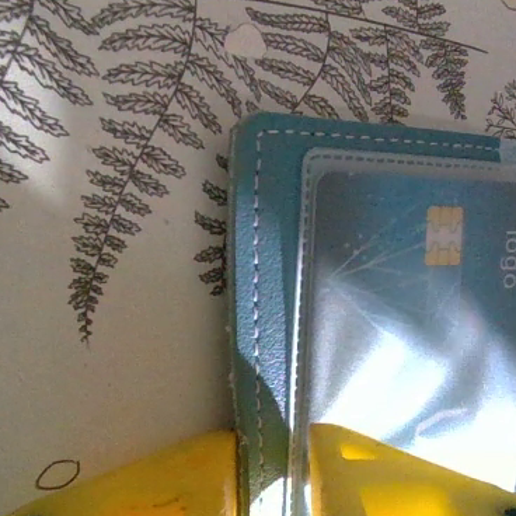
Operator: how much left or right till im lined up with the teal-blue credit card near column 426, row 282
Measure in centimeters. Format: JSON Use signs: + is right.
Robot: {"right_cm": 2.8}
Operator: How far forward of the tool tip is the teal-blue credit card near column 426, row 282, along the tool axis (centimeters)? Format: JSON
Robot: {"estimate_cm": 1.9}
